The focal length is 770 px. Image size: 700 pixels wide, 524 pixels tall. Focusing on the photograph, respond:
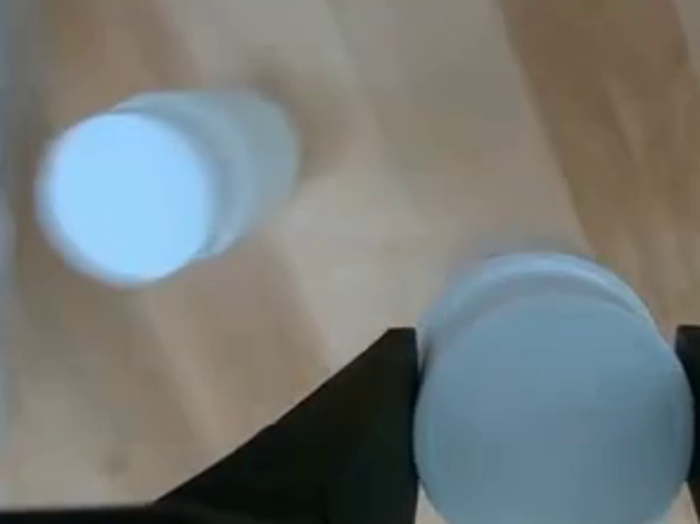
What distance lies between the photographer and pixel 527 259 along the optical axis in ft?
0.372

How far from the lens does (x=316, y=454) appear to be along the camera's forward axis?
7.0 centimetres

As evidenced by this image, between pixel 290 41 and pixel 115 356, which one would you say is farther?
pixel 115 356

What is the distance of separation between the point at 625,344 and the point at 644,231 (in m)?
0.139

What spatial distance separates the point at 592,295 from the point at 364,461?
3.7cm

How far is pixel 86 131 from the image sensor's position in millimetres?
164

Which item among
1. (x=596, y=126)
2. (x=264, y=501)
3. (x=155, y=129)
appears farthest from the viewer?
(x=596, y=126)

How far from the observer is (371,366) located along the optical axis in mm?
92

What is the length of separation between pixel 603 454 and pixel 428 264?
0.141 m

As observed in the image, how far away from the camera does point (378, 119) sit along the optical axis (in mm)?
222

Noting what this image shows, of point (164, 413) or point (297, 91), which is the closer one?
point (297, 91)

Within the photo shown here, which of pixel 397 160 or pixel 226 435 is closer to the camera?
pixel 397 160

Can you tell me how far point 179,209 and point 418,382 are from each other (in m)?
0.086

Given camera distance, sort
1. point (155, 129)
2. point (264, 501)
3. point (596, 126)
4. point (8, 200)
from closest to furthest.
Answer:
point (264, 501), point (155, 129), point (596, 126), point (8, 200)

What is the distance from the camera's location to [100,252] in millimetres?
170

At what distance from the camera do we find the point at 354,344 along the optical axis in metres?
0.242

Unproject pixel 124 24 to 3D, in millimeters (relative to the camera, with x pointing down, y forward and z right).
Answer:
(-67, 228, -62)

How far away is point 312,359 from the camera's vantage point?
0.246 meters

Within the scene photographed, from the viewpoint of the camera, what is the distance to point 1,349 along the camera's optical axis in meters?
0.262

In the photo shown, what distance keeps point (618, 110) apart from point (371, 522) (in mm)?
167

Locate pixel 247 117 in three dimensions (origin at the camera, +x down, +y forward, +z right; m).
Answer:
(-0.036, 0.199, -0.025)

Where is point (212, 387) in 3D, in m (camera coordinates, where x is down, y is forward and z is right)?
(0.039, 0.254, -0.042)

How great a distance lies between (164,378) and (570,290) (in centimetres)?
18.4
